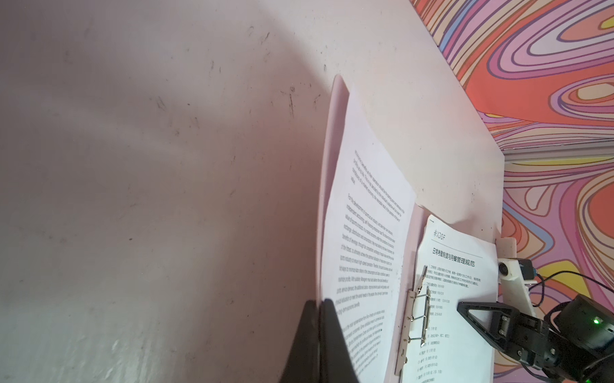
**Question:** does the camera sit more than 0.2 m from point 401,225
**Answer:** Yes.

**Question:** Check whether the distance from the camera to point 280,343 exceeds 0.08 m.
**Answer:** Yes.

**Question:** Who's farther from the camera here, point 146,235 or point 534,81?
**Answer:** point 534,81

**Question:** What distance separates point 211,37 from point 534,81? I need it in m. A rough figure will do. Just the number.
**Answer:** 0.61

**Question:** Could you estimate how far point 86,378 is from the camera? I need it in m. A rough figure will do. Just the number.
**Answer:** 0.11

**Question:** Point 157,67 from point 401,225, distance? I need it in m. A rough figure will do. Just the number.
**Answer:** 0.25

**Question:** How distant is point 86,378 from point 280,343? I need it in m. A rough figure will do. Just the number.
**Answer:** 0.11

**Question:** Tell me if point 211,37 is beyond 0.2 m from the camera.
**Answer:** No.

